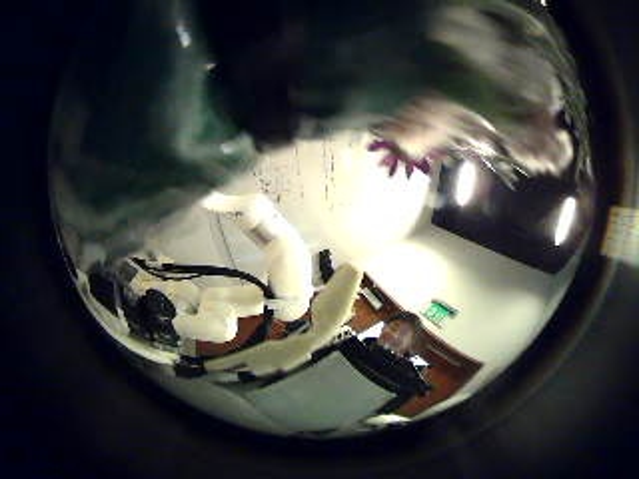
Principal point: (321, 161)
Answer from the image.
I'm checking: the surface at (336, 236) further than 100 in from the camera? No
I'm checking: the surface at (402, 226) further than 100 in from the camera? No
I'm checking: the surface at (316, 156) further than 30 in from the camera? Yes
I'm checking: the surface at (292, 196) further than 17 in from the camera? Yes
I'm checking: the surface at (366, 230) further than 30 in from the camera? Yes
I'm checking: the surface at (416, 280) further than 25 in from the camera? Yes
